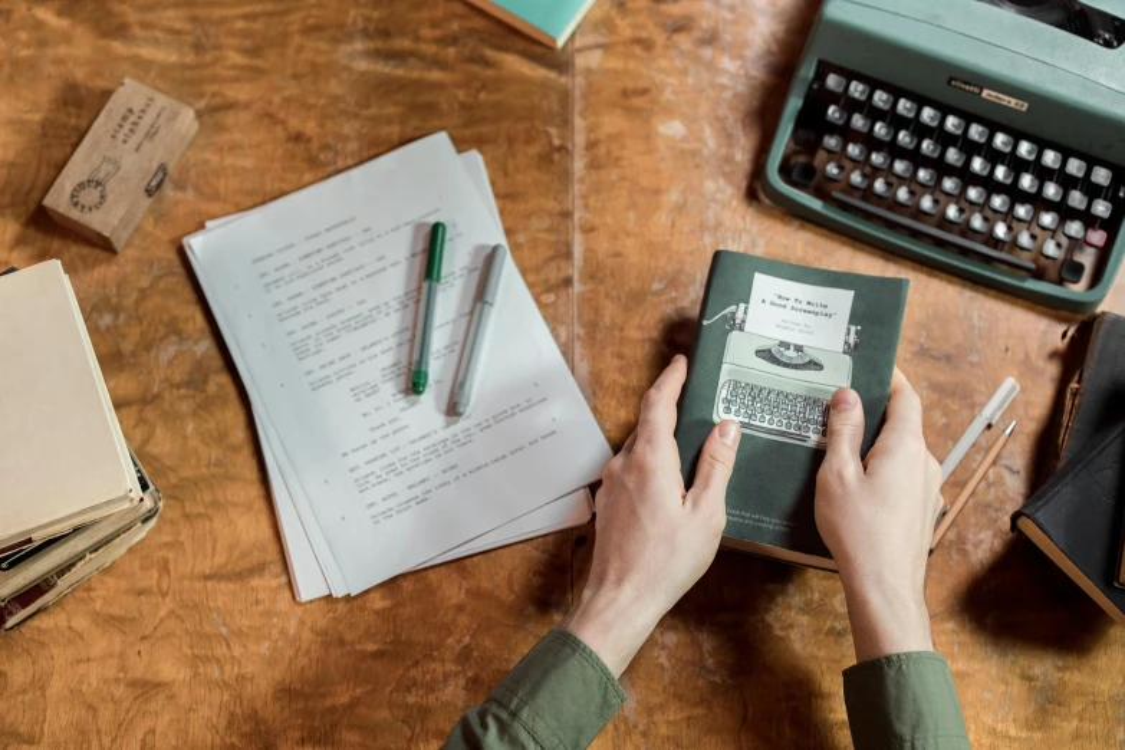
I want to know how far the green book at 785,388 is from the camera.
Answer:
The green book at 785,388 appears at a camera distance of 1026 mm.
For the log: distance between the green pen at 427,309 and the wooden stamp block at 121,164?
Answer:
The distance from the green pen at 427,309 to the wooden stamp block at 121,164 is 260 mm.
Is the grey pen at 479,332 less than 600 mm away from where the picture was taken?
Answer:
No.
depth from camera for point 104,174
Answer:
Along the camera's viewing axis, point 104,174 is 1079 mm out.
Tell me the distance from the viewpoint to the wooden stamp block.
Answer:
Relative to the camera, the wooden stamp block sits at a depth of 1081 mm.
